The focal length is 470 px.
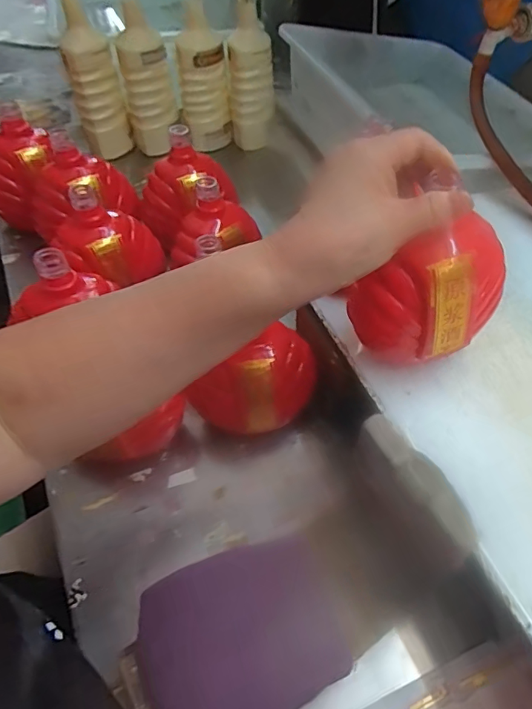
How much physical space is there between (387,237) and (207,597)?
0.311m

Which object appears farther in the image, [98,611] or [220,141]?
[220,141]

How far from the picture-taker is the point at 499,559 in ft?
1.007

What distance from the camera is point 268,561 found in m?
0.396

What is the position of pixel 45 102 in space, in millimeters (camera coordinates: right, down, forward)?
(-398, -475, 987)

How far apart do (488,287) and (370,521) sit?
8.70 inches

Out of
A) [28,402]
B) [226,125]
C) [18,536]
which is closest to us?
[28,402]

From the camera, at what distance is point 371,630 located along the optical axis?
0.365 m

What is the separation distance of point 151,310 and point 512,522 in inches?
11.79

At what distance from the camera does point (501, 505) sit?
33.3cm

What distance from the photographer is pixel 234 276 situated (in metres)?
0.295

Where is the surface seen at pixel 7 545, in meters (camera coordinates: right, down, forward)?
(-0.284, 0.222, 0.597)

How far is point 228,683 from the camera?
35.8 centimetres

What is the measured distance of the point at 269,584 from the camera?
15.32 inches

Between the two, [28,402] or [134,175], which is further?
[134,175]

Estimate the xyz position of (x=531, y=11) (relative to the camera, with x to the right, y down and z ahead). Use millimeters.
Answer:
(341, -433, 545)

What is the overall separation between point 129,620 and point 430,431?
30.3cm

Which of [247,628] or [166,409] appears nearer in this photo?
[247,628]

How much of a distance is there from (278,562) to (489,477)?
0.190 meters

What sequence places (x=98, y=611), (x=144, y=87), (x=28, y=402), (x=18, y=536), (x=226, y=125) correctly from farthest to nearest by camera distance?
(x=226, y=125), (x=144, y=87), (x=18, y=536), (x=98, y=611), (x=28, y=402)

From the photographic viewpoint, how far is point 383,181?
11.40 inches

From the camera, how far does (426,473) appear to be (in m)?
0.333

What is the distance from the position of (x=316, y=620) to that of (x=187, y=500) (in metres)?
0.178
